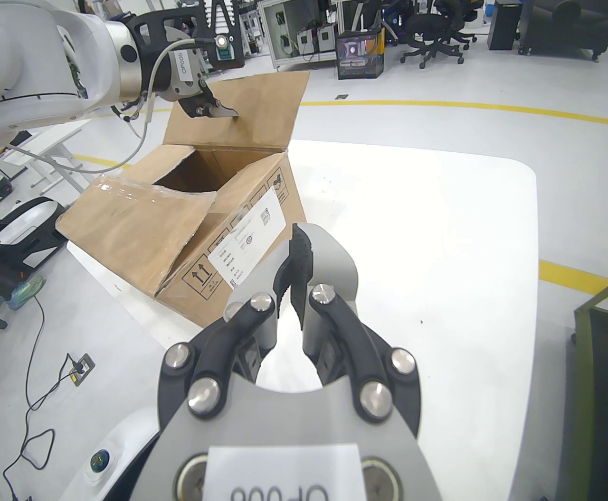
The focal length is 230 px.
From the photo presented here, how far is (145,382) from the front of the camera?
95.1cm

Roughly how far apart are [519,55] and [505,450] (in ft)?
12.37

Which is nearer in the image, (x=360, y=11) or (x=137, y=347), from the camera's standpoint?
(x=137, y=347)

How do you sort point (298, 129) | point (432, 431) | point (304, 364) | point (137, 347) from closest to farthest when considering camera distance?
point (432, 431), point (304, 364), point (137, 347), point (298, 129)

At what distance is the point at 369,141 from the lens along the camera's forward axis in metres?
1.67

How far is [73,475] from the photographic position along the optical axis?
2.489 ft

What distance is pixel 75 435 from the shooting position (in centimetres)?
85.8

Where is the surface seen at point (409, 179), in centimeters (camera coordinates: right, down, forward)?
(23.1, -12.9, 44.7)

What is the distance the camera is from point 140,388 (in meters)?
0.94

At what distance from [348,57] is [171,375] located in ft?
10.69

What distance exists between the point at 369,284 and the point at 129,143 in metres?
3.81

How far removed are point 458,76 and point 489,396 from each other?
2.93 meters

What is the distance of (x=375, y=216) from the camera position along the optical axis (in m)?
0.41

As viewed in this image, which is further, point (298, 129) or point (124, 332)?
point (298, 129)

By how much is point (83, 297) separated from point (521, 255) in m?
1.93

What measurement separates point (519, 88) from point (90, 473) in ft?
10.68

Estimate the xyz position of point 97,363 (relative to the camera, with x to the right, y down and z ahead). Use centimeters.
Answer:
(-93.6, 57.0, 105.0)

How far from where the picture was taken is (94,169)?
268.0cm

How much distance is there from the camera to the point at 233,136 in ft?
1.14

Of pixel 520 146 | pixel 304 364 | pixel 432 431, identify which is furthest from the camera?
pixel 520 146

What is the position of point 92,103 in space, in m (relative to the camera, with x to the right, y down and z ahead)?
(-0.199, -0.140, 0.212)

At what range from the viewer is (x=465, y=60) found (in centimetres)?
225.7

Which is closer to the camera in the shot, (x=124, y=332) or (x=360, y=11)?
(x=124, y=332)
